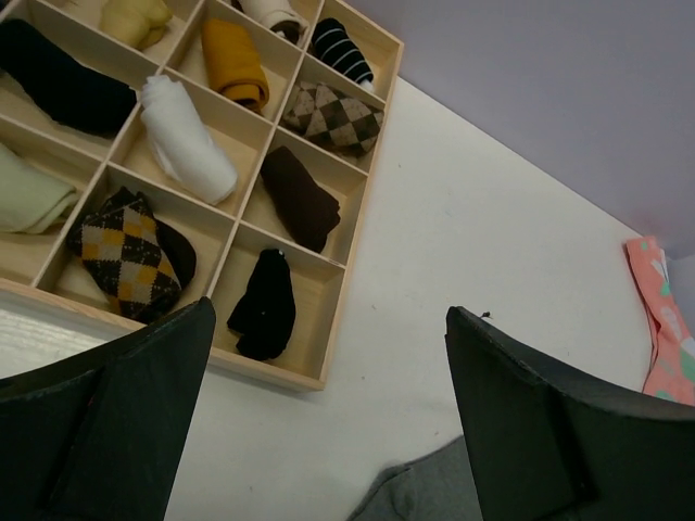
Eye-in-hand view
**Question:** Measuring the grey sock at (432, 487)'s sideways offset from the gripper along the camera's right-to-left axis, is it negative or positive?
**Answer:** Negative.

**Question:** With sorted(objs, key=lambda o: -o.x), would the pale wooden compartment tray at (230, 232) appear after or before a detection at the image's centre column?
**Answer:** After.

